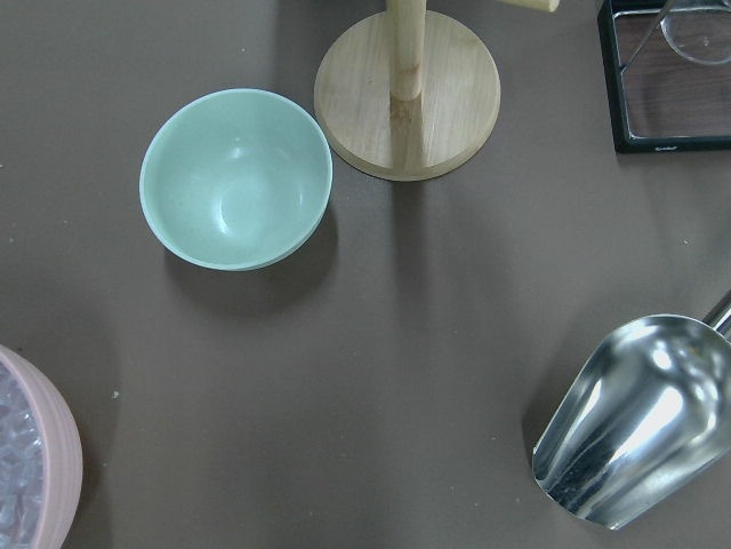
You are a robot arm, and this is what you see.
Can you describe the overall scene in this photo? A dark grey-brown tabletop is seen from above, with a pale green bowl and a round wooden base with an upright post near the top. A shiny metal scoop lies at the right, and a pink container holding clear, ice-like pieces is partly visible at the left edge. A black-framed item with a clear rounded object on it sits in the upper right corner.
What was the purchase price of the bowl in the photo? The photo can't tell us that.
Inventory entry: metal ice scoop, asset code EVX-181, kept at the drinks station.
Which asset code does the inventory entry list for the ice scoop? EVX-181
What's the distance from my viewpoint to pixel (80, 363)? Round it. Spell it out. forty centimetres
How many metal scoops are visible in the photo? One
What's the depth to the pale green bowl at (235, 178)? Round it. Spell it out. forty-two centimetres
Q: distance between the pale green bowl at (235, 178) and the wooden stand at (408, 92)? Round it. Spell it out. fifteen centimetres
